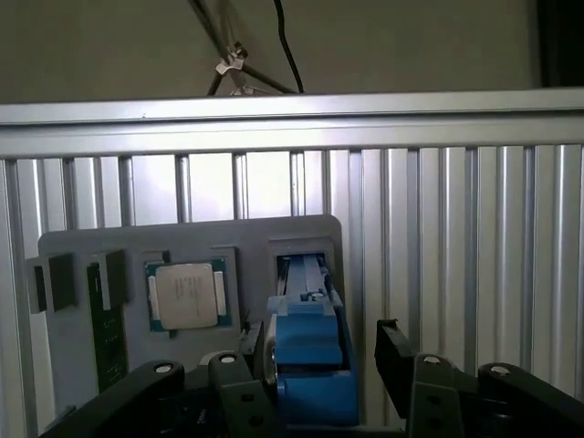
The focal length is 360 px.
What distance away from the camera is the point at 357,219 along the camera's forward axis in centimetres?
24.8

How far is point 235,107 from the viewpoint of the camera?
0.24 meters

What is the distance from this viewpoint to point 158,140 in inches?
9.63

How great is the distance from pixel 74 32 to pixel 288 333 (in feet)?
4.15

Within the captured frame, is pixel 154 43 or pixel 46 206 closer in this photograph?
pixel 46 206

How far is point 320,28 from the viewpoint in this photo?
101.0 centimetres

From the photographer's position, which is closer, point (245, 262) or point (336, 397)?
point (336, 397)

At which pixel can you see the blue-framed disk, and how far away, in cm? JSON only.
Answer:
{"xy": [310, 357], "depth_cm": 8.3}

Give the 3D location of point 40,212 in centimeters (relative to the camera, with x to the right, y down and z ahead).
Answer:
(-17.8, -0.6, 24.8)

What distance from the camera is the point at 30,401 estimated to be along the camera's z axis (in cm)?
25.6

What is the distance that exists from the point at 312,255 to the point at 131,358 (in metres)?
0.15

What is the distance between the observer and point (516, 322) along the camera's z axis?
252mm

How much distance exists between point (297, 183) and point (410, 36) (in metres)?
0.97

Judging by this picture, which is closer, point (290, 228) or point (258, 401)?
point (258, 401)

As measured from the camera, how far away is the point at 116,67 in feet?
3.35

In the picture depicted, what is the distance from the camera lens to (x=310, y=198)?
247 millimetres

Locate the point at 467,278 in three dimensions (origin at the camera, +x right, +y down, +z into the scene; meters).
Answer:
(0.123, 0.041, 0.250)

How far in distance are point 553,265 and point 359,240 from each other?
13.9cm
